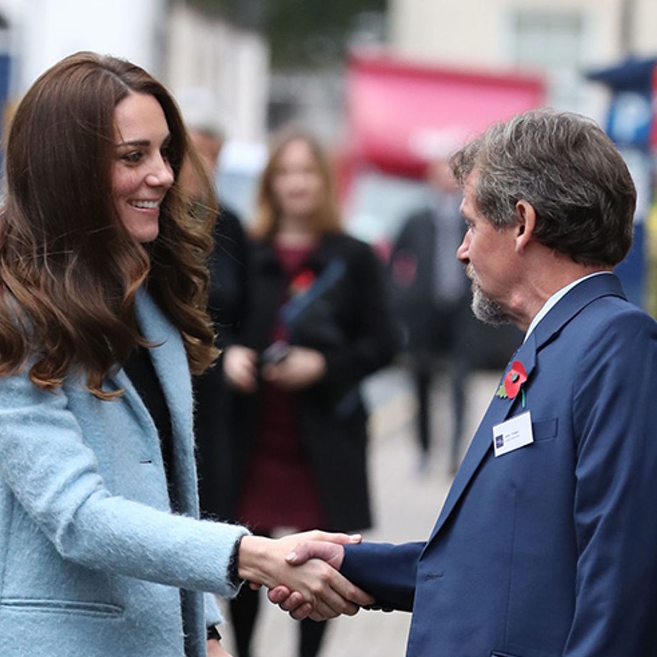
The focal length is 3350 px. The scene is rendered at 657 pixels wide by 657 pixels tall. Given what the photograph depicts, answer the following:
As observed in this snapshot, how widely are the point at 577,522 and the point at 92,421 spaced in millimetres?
991

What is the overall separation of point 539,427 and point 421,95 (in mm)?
33539

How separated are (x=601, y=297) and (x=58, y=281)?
94 centimetres

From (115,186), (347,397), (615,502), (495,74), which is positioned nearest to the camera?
(615,502)

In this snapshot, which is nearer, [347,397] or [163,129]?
[163,129]

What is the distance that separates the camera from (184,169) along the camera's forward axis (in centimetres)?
658

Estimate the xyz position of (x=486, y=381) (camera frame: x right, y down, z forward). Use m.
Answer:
(1.66, 0.55, 35.12)

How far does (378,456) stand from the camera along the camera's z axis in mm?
24891

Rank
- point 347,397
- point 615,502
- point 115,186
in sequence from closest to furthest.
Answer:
point 615,502 < point 115,186 < point 347,397

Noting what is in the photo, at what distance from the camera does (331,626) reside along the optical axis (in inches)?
542

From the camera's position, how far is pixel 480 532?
17.8ft

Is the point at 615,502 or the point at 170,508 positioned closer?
the point at 615,502

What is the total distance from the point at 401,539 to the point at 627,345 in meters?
12.2

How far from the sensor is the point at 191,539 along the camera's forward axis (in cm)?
562

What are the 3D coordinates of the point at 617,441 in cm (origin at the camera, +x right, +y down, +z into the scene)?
(43, 17, 503)

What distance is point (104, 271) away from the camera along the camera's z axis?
5859 millimetres

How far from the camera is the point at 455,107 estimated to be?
39.0 meters

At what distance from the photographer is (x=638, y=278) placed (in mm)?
16266

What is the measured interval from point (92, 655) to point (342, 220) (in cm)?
699

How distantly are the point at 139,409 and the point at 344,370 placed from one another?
5.81 meters

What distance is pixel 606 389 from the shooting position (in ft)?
16.7

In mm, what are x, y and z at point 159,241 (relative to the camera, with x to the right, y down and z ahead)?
(-329, -169, 6504)

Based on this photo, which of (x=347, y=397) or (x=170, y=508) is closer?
(x=170, y=508)
